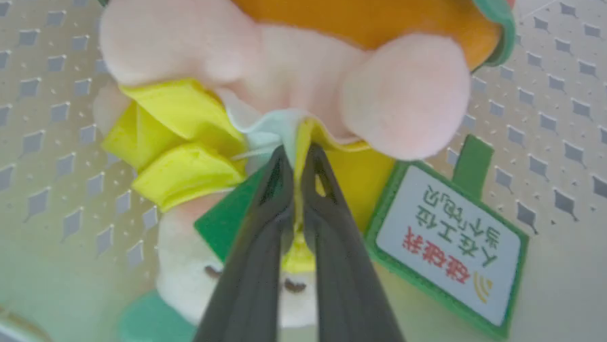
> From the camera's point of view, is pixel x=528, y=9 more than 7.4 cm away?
yes
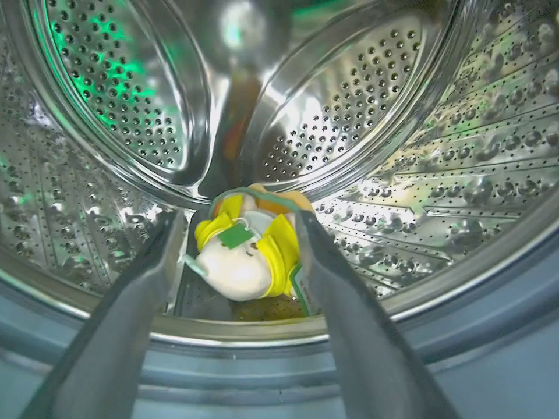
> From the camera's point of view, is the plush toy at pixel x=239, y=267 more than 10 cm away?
yes
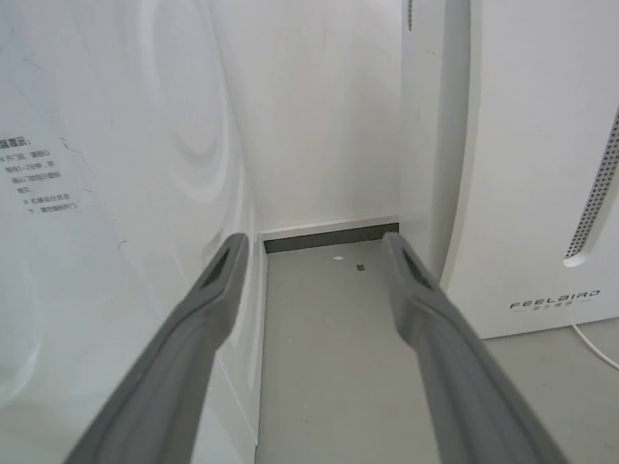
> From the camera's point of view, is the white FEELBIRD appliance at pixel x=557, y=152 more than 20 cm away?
yes
